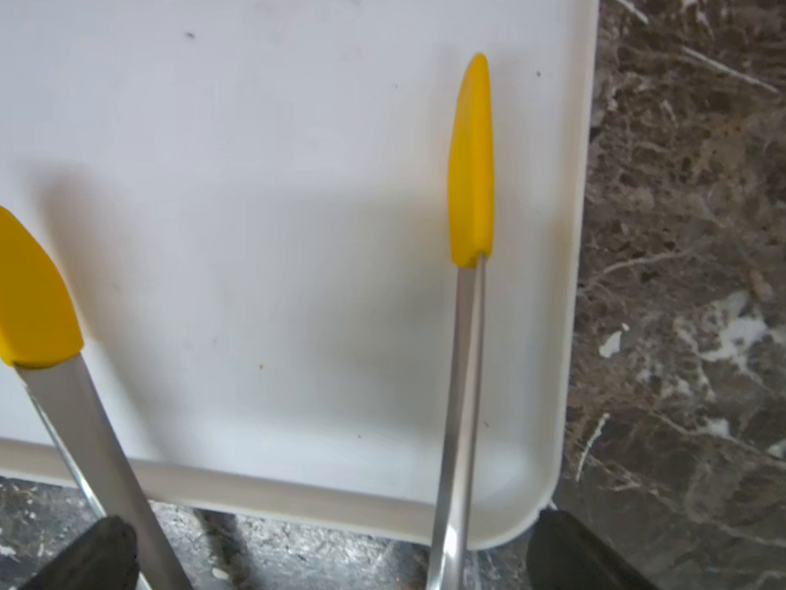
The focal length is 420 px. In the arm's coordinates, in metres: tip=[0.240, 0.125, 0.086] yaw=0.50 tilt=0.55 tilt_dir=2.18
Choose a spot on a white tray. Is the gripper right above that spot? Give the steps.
White tray: at (195, 84)
Going straight down, the gripper lands at: (348, 448)
Offset right in the image ≈ -0.066 m
Offset up in the image ≈ 0.142 m
Image right, in the arm's axes = (cos(yaw), sin(yaw)) = (cos(0.50), sin(0.50)) = (0.878, 0.479)
Image up, in the arm's axes = (-sin(yaw), cos(yaw)) = (-0.479, 0.878)
Move = offset right × image right + offset up × image up = -0.066 × (0.878, 0.479) + 0.142 × (-0.479, 0.878) = (-0.126, 0.093) m
New position = tip + move = (0.240, 0.125) + (-0.126, 0.093) = (0.114, 0.218) m
Distance to move = √((-0.126)² + 0.093²) = 0.157 m
Lined up (within 0.02 m)? 0.157 ≥ 0.02, so no
